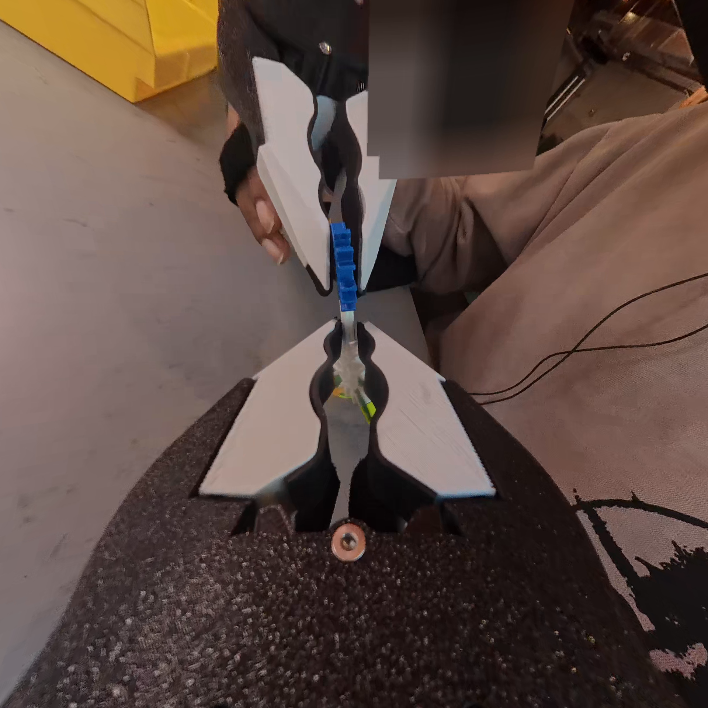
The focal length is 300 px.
Question: Calculate the distance from the spot at x=488, y=595 to the yellow bin at x=115, y=46. I need it in metres.
Answer: 0.419

Question: Estimate depth: the spot at x=483, y=193. I need it in metres.
Answer: 0.329

Question: Give me the depth of the table at x=96, y=268. I need it in metres.
Answer: 0.182

Question: Depth comparison between the white connector at x=349, y=373 and the yellow bin at x=115, y=46: which is farther?
Answer: yellow bin

Question: Q: distance between the spot at x=182, y=186 and the white rod at x=347, y=320? I need it in metres.
Answer: 0.239

Question: depth of the brown hoodie at x=575, y=268
I need it in metres.
Answer: 0.246

Question: Please report the distance between the lens and the spot at x=182, y=186. I need it in metres.
Answer: 0.261

